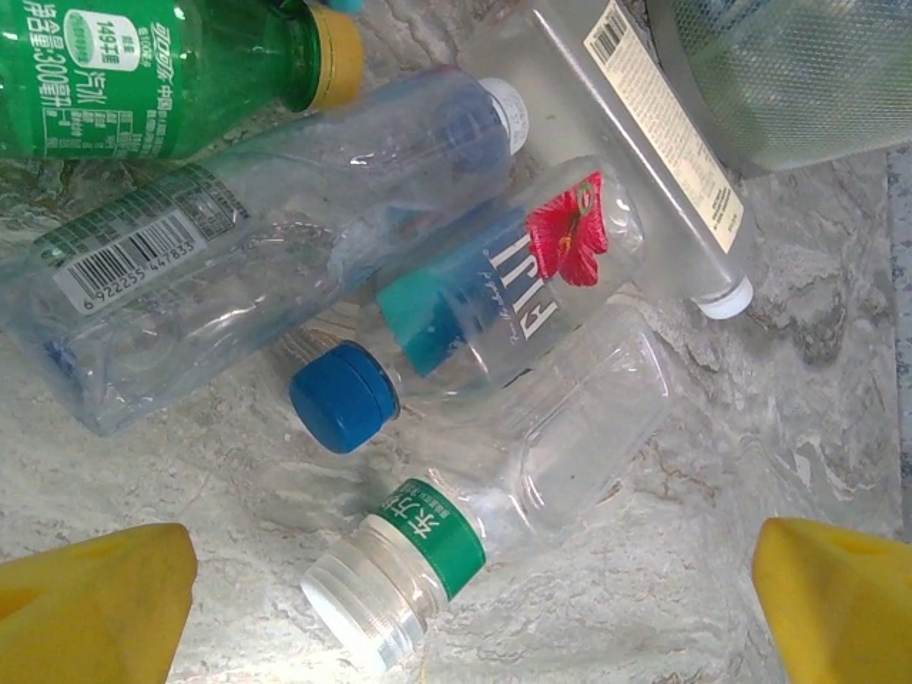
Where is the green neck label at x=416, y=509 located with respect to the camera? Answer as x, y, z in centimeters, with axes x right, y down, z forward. (-1.5, 5.4, 18.1)
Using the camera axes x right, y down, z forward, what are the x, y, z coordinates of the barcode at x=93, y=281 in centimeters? (-8.0, -1.3, 12.0)
